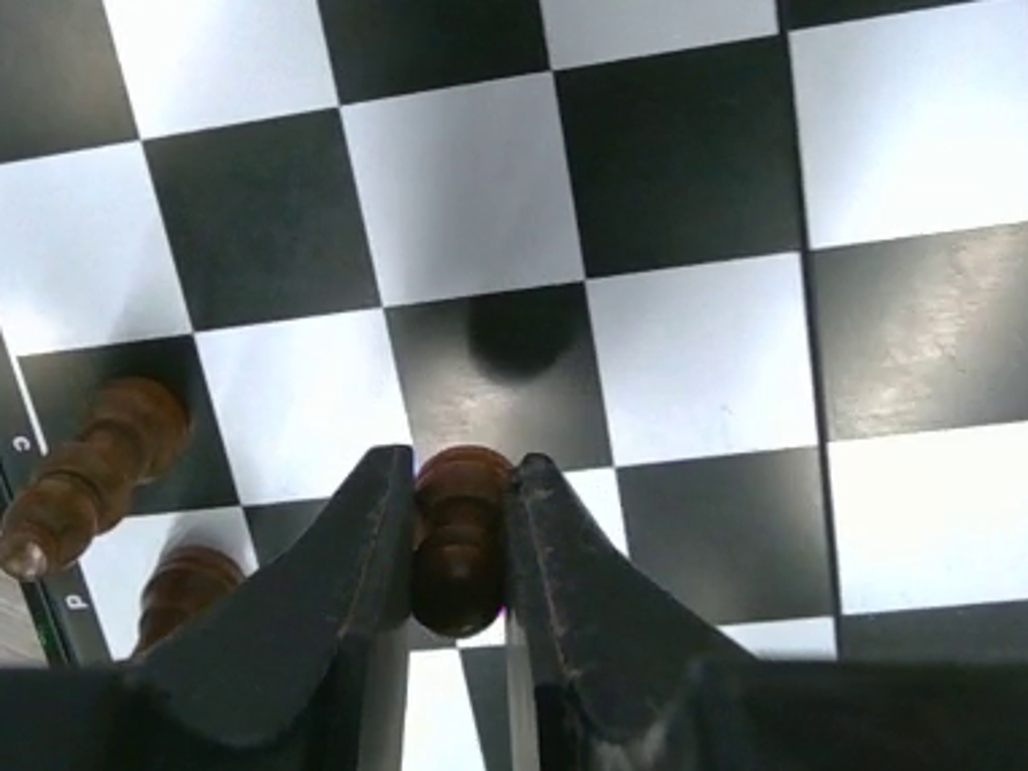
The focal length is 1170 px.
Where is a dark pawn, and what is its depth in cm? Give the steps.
Pixel: (74, 502)
Edge pixels: (52, 452), (124, 513)
Size in the image = sqrt((124 - 52)^2 + (513 - 452)^2) = 94 px
True size: about 1.4 cm
Distance from the camera = focal length * true size / size in the image = 1170 * 1.4 / 94 = 17.4 cm
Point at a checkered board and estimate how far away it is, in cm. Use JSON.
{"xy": [670, 84], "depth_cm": 16.4}
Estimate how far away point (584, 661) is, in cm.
7.7
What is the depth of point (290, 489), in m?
0.195
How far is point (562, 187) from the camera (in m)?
0.171
